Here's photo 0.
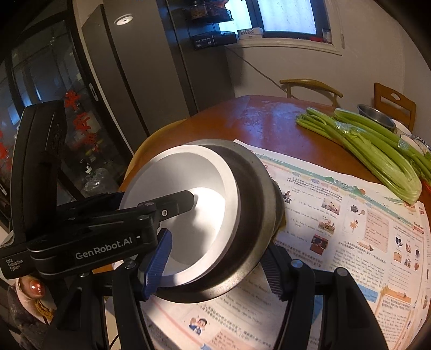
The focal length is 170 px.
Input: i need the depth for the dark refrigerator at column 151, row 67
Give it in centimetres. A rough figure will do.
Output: About 71 centimetres
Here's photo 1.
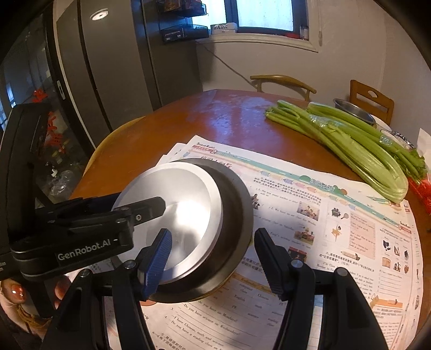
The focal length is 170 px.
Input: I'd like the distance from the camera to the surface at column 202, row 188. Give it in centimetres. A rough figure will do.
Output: About 14 centimetres
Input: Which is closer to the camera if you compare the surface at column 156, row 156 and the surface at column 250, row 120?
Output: The surface at column 156, row 156
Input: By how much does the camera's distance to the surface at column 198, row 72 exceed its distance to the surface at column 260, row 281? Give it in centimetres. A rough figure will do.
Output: About 93 centimetres
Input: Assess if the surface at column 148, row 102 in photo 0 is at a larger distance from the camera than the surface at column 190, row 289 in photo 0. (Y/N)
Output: Y
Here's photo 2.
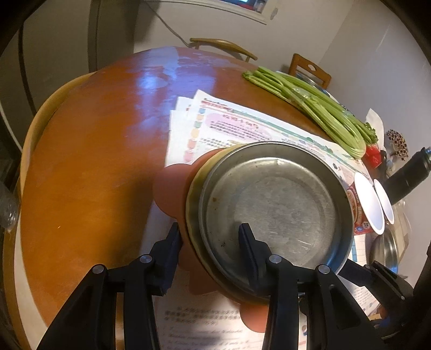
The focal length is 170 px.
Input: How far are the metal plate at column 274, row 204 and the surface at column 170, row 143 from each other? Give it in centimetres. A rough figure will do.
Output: About 13 centimetres
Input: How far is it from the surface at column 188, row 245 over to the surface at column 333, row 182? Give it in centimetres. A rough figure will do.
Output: About 15 centimetres
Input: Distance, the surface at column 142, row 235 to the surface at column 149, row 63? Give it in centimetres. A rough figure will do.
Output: About 40 centimetres
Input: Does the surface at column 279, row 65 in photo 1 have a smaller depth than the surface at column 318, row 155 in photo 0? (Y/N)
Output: N
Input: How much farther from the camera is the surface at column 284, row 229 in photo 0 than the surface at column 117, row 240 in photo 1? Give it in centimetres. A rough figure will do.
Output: 14 centimetres
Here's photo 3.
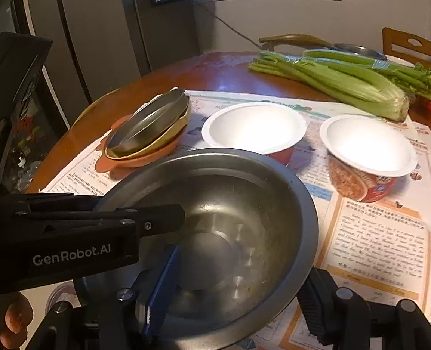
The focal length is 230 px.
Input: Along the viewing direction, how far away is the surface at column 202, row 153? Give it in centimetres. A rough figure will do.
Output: About 16 centimetres
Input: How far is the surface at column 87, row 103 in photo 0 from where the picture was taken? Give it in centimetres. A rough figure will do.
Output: About 105 centimetres
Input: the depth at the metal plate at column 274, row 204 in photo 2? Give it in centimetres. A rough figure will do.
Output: About 14 centimetres
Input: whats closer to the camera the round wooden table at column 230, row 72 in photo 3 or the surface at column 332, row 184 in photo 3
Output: The surface at column 332, row 184 in photo 3
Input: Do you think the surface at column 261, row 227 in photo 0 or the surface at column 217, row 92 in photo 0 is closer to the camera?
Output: The surface at column 261, row 227 in photo 0
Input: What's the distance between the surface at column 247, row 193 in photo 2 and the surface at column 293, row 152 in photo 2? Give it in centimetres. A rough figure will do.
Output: About 6 centimetres
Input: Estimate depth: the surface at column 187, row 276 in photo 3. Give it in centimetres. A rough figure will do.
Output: About 14 centimetres
